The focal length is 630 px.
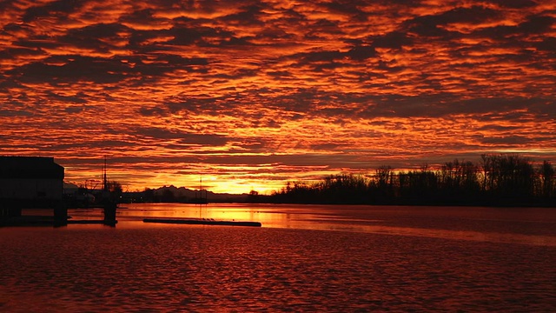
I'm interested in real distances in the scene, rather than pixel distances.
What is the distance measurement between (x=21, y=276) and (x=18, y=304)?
6.84m

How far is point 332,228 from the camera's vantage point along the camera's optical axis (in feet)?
225

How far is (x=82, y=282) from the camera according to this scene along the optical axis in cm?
2445

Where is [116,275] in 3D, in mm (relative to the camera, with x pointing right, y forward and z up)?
(-6826, 26750, -5023)

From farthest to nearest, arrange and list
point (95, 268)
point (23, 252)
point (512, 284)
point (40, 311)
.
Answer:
1. point (23, 252)
2. point (95, 268)
3. point (512, 284)
4. point (40, 311)

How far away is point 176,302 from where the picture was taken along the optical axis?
20422mm

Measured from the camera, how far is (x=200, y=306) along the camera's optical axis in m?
19.7

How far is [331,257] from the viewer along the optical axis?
3488 centimetres

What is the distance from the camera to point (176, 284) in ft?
79.6

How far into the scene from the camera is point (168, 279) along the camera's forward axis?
2569 cm

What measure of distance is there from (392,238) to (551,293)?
95.2 feet

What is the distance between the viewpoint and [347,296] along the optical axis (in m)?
21.7

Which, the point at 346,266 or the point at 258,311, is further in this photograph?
the point at 346,266

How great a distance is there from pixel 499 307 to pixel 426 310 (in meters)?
2.49

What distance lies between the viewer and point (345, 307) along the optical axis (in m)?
19.8

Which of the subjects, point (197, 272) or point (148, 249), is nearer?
point (197, 272)

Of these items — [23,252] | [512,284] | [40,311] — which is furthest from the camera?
[23,252]

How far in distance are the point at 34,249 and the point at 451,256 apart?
79.6ft

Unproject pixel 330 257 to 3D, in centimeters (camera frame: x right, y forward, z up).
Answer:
(290, 3484, -558)

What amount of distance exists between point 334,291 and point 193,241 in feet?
84.0

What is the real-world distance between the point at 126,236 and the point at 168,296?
3165 centimetres

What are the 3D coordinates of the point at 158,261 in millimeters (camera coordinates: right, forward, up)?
(-6183, 32688, -5418)
